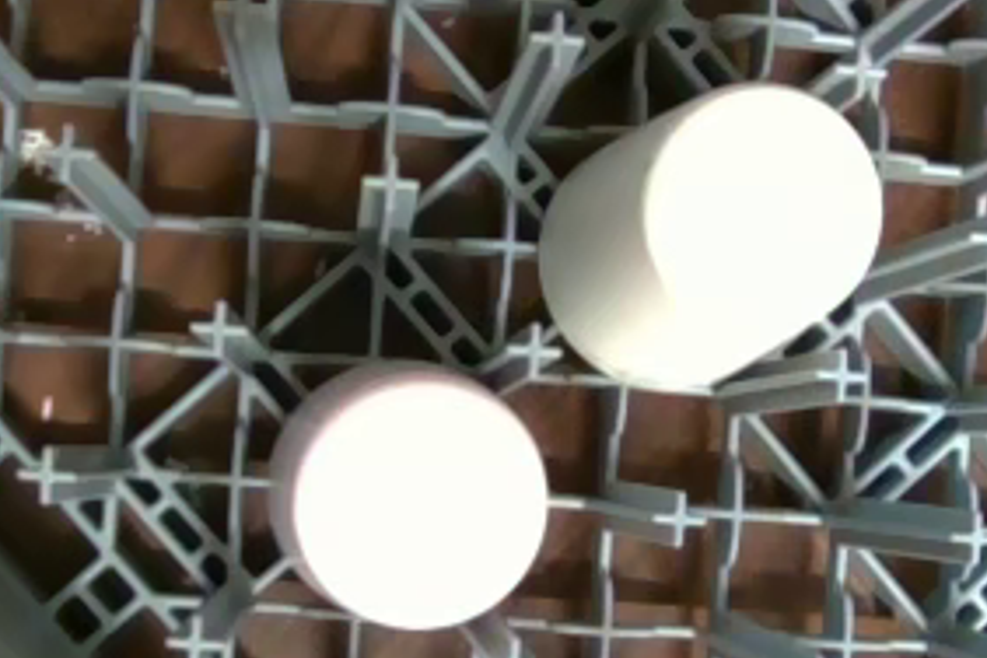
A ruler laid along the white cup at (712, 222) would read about 89 mm.
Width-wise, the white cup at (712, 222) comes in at 60 mm.
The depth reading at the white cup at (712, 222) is 258 mm.
